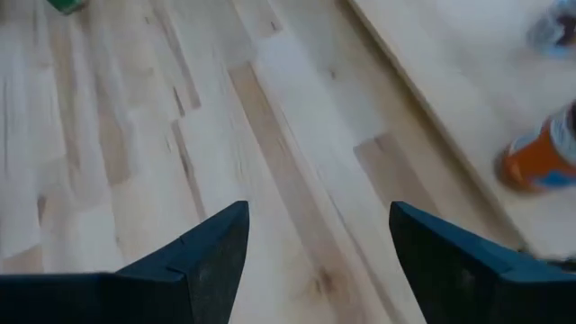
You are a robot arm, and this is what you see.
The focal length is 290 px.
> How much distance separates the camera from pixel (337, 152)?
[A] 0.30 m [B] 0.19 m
[A]
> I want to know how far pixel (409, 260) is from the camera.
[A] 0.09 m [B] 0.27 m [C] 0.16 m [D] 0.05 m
[A]
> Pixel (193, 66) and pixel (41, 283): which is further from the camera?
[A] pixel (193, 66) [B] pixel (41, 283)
[A]
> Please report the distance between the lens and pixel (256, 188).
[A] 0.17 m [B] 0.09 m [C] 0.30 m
[C]
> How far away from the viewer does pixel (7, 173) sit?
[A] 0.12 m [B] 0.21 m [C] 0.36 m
[C]
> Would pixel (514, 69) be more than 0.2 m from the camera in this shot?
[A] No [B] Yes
[B]
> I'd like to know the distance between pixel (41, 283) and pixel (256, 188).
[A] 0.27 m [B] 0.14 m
[A]
